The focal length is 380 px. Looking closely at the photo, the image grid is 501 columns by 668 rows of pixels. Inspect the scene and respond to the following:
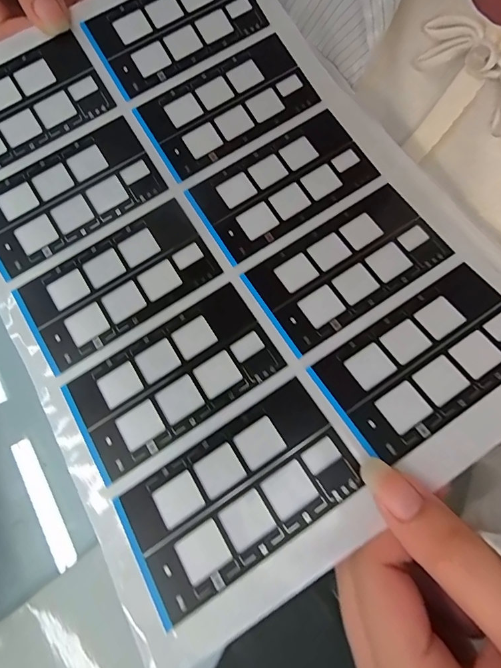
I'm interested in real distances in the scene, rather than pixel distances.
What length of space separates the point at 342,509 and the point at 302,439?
0.026 metres

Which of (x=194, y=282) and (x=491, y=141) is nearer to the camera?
(x=194, y=282)

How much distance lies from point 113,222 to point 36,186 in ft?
0.138

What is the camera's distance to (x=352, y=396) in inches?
6.92

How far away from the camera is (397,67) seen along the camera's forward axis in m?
0.215

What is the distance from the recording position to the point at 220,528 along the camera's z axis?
0.163 m

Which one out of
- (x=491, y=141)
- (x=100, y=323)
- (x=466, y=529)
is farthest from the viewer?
(x=491, y=141)

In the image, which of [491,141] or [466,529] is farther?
[491,141]

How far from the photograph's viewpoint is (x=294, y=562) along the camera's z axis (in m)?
0.160

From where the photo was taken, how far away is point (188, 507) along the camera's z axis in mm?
164

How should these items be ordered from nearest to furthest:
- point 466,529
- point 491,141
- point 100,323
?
point 466,529, point 100,323, point 491,141

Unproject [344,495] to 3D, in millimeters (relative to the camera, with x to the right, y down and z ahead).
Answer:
(32, 56, 166)

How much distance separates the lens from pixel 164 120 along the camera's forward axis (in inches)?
6.88

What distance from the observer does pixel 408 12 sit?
0.191 metres

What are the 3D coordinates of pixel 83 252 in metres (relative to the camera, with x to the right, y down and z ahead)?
(-0.083, -0.042, 0.171)

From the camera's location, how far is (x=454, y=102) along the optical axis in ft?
0.681

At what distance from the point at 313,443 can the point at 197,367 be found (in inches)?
2.18

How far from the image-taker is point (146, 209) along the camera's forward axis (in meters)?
0.177

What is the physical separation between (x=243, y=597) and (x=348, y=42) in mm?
282

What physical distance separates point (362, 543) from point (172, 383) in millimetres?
90

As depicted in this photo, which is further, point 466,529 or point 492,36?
point 492,36

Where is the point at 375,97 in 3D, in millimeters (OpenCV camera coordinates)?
(78, -156, 234)

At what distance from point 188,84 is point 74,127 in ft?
0.209
